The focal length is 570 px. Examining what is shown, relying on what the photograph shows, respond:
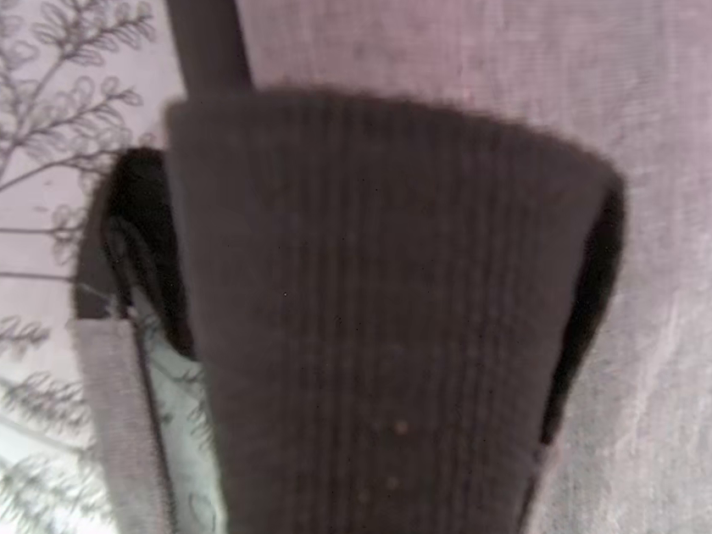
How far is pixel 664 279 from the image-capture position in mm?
87

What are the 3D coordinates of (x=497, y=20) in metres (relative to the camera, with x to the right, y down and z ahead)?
(0.021, -0.032, 0.083)

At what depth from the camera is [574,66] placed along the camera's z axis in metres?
0.084

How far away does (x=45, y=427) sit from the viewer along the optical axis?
0.411 ft

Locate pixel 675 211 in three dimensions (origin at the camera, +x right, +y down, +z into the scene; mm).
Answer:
(52, -9, 86)

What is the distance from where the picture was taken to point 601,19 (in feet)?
0.276

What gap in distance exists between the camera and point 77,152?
125 mm

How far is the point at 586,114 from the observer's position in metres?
0.085

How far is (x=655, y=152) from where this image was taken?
86 millimetres

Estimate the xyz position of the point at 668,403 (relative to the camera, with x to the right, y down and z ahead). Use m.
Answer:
(0.055, 0.022, 0.090)

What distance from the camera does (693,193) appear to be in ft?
0.283

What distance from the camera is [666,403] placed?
0.295 feet
